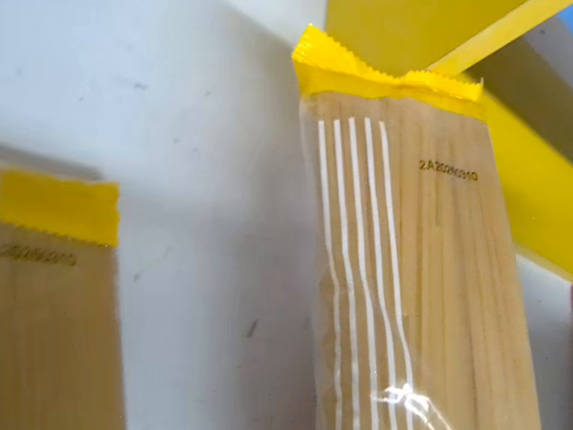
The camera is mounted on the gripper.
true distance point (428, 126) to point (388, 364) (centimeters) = 9
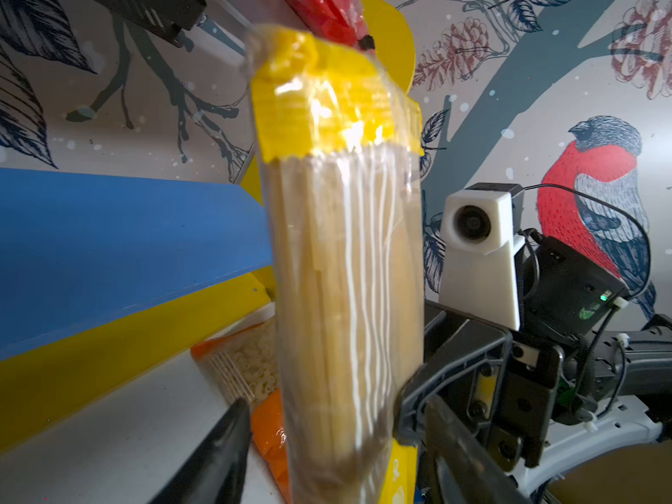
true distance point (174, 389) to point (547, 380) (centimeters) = 40
